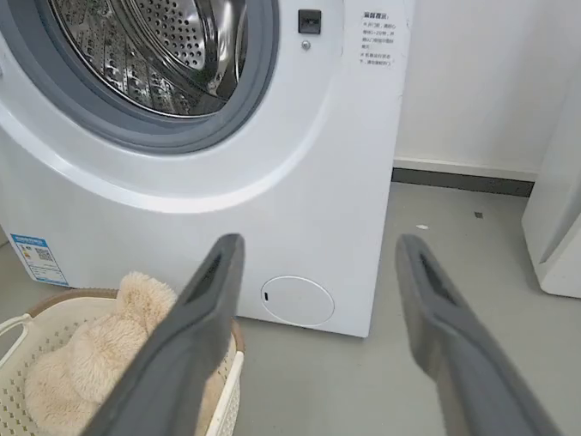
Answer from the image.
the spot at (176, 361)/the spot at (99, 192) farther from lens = the spot at (99, 192)
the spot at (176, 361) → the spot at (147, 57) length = 83.9 centimetres
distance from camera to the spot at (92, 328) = 52.3 centimetres
